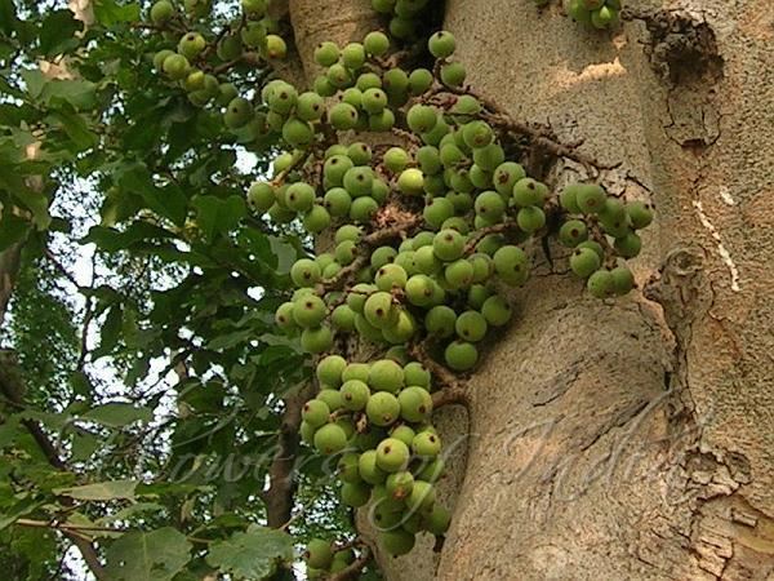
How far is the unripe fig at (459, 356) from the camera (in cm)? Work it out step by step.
Endpoints: (443, 356), (478, 356)
Real size ~ 3.3 cm
Size in pixels = 478 - 443 = 35 px
Focal length ~ 2160 px
Distance from the camera = focal length * real size / size in pixels = 2160 * 3.3 / 35 = 203.7 cm
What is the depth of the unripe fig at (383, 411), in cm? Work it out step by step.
Endpoints: (383, 391), (383, 426)
Real size ~ 3.2 cm
Size in pixels = 426 - 391 = 35 px
Distance from the camera = focal length * real size / size in pixels = 2160 * 3.2 / 35 = 197.5 cm
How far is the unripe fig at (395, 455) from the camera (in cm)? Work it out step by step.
Endpoints: (391, 437), (391, 473)
Real size ~ 3.2 cm
Size in pixels = 473 - 437 = 36 px
Distance from the camera = focal length * real size / size in pixels = 2160 * 3.2 / 36 = 192.0 cm
